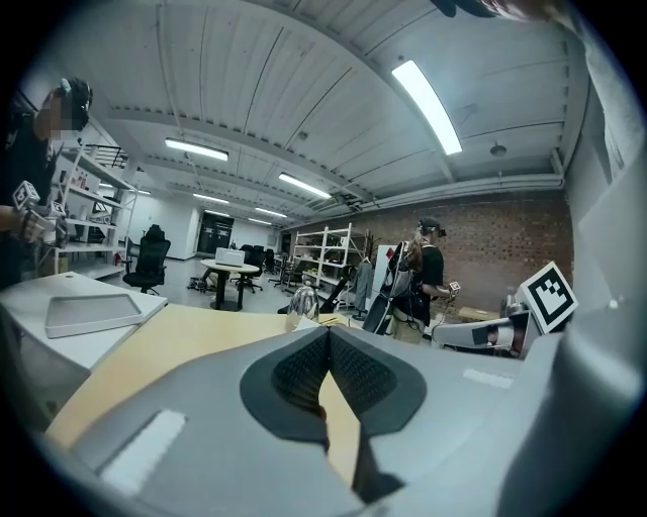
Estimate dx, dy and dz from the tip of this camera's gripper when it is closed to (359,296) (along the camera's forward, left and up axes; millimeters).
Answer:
(2806, -651, -759)

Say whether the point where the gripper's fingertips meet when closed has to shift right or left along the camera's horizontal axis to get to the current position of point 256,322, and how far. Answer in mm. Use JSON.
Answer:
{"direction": "left", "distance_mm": 338}

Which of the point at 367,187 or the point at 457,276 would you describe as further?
the point at 367,187

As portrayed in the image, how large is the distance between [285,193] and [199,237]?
3728 mm

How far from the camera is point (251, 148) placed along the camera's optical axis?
207.2cm

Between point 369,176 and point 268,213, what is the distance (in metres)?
3.828

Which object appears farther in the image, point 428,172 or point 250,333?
point 428,172

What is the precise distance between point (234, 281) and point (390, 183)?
15.787ft

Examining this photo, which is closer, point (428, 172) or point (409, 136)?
point (409, 136)

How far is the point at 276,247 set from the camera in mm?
5866

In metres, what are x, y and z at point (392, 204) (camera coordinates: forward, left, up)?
(3.040, -1.432, 1.095)

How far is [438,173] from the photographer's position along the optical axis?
7.033 ft

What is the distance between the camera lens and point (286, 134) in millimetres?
1963

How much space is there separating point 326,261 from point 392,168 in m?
2.759

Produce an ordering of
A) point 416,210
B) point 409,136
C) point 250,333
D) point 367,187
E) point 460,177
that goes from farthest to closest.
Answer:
1. point 367,187
2. point 416,210
3. point 460,177
4. point 409,136
5. point 250,333

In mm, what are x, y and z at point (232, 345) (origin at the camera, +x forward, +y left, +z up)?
(435, 325, -315)

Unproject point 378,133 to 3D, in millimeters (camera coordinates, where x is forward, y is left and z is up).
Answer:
(1705, -719, 1668)

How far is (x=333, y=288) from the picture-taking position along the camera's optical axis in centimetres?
429.9

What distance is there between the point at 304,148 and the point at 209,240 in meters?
4.968

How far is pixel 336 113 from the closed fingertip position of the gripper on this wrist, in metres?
2.287

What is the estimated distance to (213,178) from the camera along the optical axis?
10.496 ft

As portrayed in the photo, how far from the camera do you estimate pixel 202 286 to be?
279.0 cm

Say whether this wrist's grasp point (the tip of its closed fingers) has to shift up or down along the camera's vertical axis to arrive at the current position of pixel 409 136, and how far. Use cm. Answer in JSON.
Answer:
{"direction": "up", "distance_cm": 165.7}

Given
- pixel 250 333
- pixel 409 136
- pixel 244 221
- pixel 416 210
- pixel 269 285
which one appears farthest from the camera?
pixel 244 221

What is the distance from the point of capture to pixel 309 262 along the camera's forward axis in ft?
16.334

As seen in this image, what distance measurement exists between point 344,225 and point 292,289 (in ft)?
8.262

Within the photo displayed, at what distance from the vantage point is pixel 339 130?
5.870 feet
